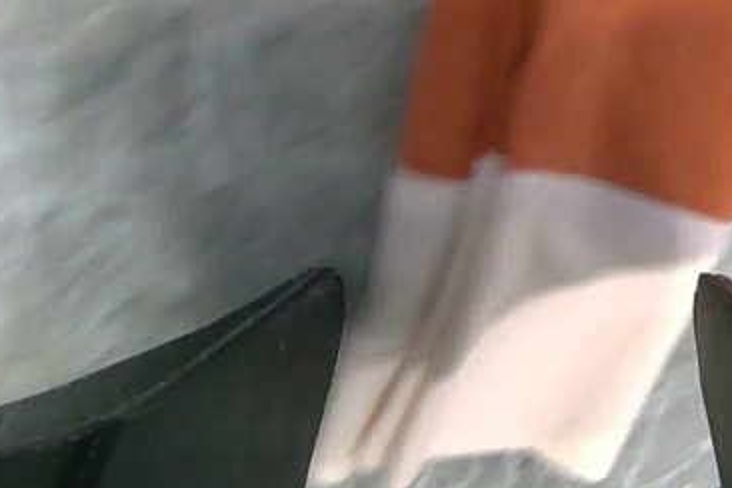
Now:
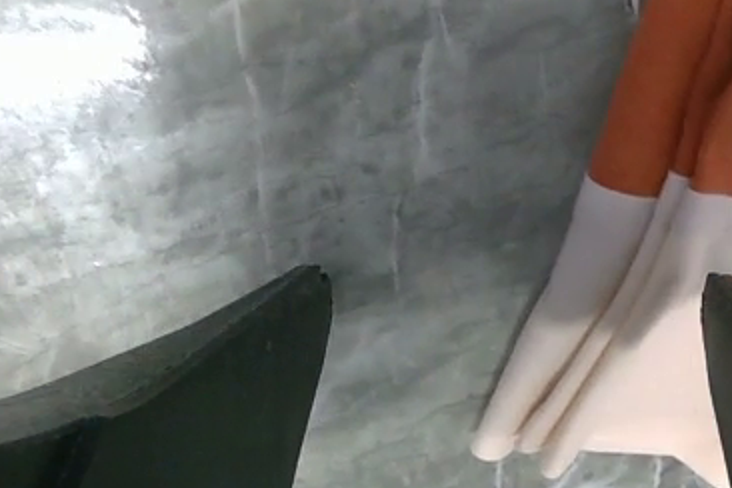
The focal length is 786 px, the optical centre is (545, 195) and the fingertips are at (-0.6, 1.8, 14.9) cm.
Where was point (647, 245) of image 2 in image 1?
[466, 231]
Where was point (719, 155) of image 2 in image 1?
[526, 131]
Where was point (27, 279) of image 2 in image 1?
out of view
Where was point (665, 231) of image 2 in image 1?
[482, 214]
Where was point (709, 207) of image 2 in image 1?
[523, 185]
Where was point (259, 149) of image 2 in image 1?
[11, 169]
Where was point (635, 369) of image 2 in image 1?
[472, 362]
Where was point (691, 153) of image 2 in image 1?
[498, 131]
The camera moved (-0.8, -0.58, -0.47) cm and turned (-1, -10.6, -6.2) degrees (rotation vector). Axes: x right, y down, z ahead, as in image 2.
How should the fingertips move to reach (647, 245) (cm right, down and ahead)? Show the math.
In image 1: (466, 231)
Lens distortion: small
With the camera's turn undone = (466, 231) rotated by (1, 10.6, 6.2) degrees = (609, 216)
Parallax in x = 609 − 647 = -38 px
Pixels from centre = 609 − 545 = 64 px
Depth = (focal length × move right − pixels from centre × move ahead) / parallax = (786 × (-0.8) − 64 × (-0.47)) / (-38) = (-628.8 − (-30.08)) / (-38) = -598.72 / (-38) = 15.8 cm
Right of the camera = (x − centre x) × depth / focal length = (647 − 545) × 15.8 / 786 = 2.1 cm
Down from the camera = (y − centre y) × depth / focal length = (245 − 195) × 15.8 / 786 = 1.0 cm
From the fingertips = (right, down, depth) − fingertips = (2.1, 1.0, 15.8) − (-0.6, 1.8, 14.9) = (2.7, -0.8, 0.9) cm
Would the fingertips close on that exact spot? maybe
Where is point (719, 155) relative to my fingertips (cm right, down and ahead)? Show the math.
In image 1: (526, 131)
Lens distortion: small
With the camera's turn undone = (526, 131) rotated by (1, 10.6, 6.2) degrees = (680, 122)
Parallax in x = 680 − 719 = -39 px
Pixels from centre = 680 − 545 = 135 px
Depth = (focal length × move right − pixels from centre × move ahead) / parallax = (786 × (-0.8) − 135 × (-0.47)) / (-39) = (-628.8 − (-63.45)) / (-39) = -565.35 / (-39) = 14.5 cm
Right of the camera = (x − centre x) × depth / focal length = (719 − 545) × 14.5 / 786 = 3.2 cm
Down from the camera = (y − centre y) × depth / focal length = (155 − 195) × 14.5 / 786 = -0.7 cm
From the fingertips = (right, down, depth) − fingertips = (3.2, -0.7, 14.5) − (-0.6, 1.8, 14.9) = (3.8, -2.5, -0.4) cm
Would the fingertips close on that exact spot? no
